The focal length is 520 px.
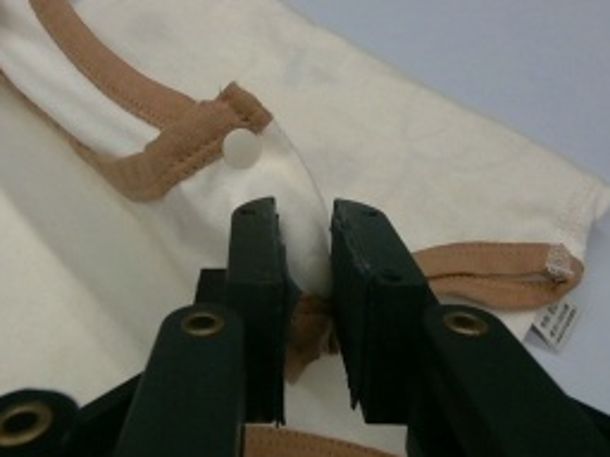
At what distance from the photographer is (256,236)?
0.282ft

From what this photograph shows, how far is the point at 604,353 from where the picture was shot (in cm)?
17.3

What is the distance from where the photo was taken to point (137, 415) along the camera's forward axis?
5.3 centimetres

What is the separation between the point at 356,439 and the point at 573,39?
0.730ft

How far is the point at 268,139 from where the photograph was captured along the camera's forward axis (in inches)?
4.15

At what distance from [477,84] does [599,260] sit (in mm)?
92

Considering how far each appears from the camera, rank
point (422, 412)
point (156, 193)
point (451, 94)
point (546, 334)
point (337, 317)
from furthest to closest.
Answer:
point (451, 94) → point (546, 334) → point (156, 193) → point (337, 317) → point (422, 412)

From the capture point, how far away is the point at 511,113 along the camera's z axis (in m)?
0.229

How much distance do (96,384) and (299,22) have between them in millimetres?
188

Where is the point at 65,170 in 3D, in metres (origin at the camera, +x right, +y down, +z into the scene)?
(-0.092, -0.022, 0.191)

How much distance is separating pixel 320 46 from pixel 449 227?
4.24 inches

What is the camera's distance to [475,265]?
17.9cm

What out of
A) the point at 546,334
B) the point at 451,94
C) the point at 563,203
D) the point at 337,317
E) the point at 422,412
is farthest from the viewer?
the point at 451,94

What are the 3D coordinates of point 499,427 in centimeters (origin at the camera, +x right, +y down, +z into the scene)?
(1.9, 2.0, 5.5)

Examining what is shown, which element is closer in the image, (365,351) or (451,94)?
(365,351)

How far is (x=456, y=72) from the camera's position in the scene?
9.45 inches

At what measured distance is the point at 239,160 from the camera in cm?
10.3

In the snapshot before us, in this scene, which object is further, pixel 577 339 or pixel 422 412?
pixel 577 339

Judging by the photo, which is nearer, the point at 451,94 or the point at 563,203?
the point at 563,203

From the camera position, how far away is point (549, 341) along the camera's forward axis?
0.173 m

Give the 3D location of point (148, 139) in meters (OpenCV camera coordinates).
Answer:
(-0.036, -0.021, 0.117)

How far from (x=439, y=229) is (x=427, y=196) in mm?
15

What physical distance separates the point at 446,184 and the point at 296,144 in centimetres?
6.0
